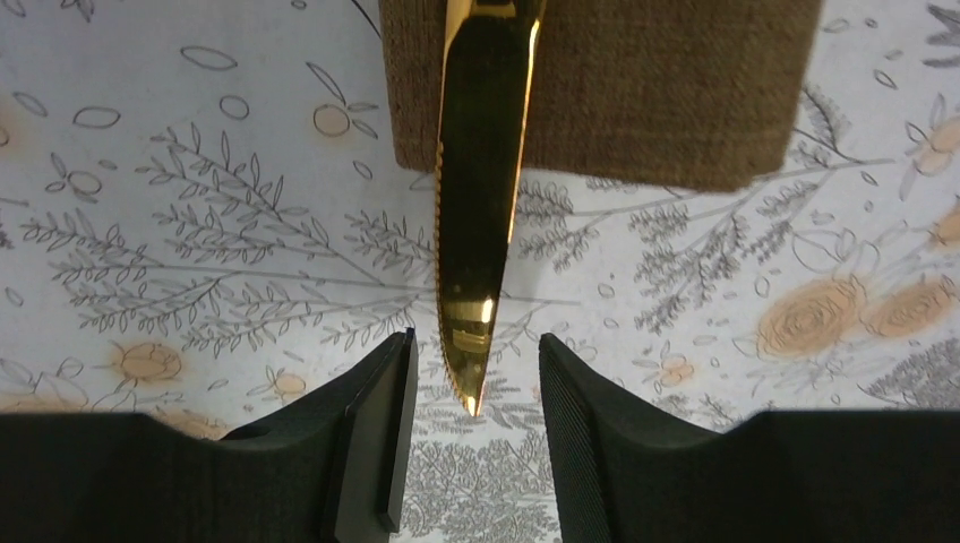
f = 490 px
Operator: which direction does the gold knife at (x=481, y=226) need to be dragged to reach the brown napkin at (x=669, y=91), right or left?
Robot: Right
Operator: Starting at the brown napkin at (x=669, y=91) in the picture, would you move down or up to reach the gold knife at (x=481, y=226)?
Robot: Down
